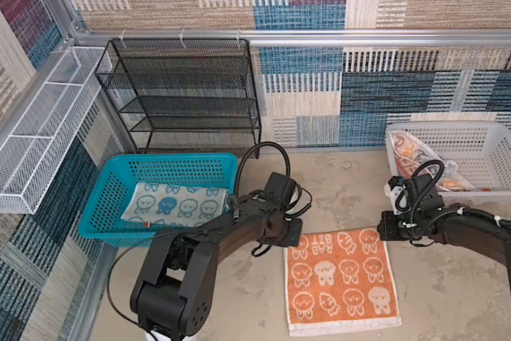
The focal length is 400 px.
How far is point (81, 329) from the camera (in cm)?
94.5
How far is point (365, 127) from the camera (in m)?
1.215
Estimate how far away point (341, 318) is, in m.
0.890
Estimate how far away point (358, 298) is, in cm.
92.2
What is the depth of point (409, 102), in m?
1.151
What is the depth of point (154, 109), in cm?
113.2
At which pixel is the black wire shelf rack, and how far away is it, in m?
(171, 95), 1.115 m
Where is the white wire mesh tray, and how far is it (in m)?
(55, 113), 0.830 m
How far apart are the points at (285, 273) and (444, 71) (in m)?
0.671
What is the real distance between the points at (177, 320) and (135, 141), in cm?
83.8
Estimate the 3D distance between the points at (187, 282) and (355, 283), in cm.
50.2
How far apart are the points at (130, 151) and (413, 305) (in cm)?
91.6
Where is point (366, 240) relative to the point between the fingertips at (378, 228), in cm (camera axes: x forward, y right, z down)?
0.0, -2.9, 3.0
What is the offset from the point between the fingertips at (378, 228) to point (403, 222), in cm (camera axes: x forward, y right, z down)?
-13.1, 3.1, -2.7
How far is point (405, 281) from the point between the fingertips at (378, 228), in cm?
14.2
